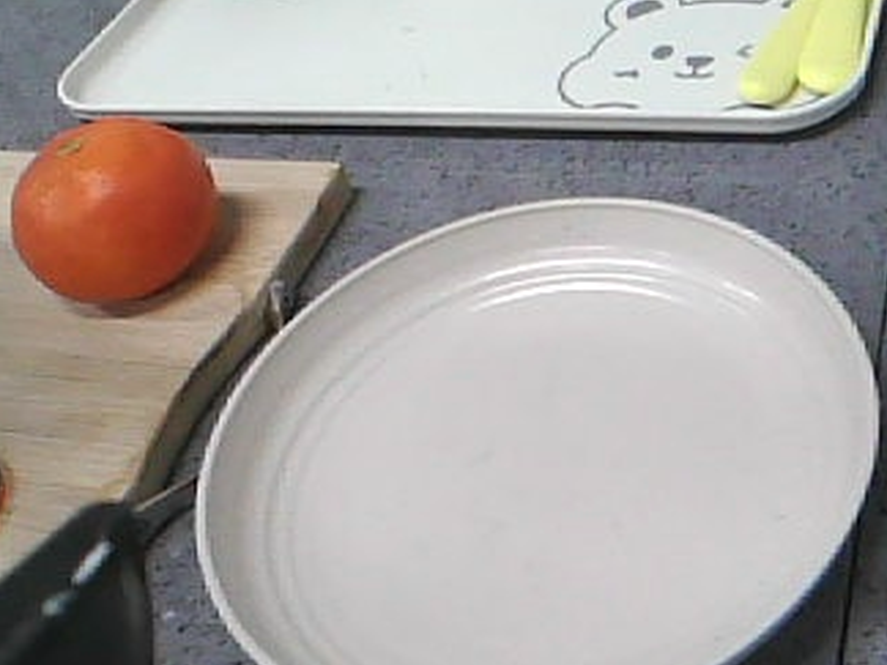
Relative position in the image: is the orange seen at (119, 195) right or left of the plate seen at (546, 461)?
left
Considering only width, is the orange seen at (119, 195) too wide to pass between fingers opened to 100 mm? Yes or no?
no
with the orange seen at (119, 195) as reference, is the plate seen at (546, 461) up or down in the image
down
